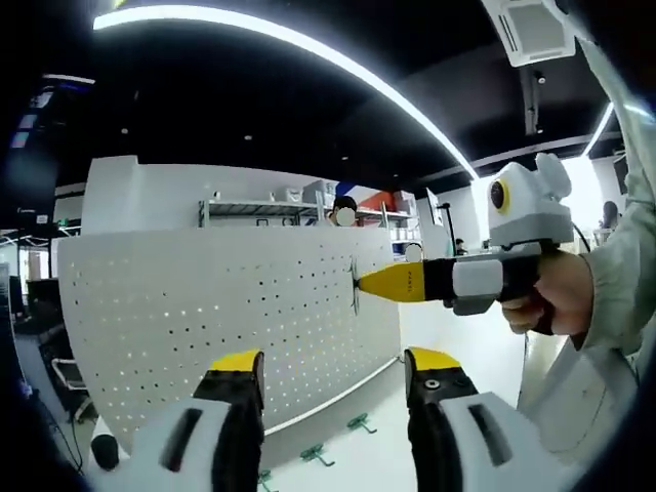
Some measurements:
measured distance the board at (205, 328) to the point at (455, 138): 4.2 m.
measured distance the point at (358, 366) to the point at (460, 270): 0.4 m.
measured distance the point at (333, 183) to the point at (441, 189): 3.1 m.
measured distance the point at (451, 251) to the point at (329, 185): 2.1 m.
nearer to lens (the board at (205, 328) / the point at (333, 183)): The board at (205, 328).
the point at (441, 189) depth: 5.1 m.
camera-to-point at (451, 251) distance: 2.1 m.
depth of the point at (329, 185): 3.4 m.
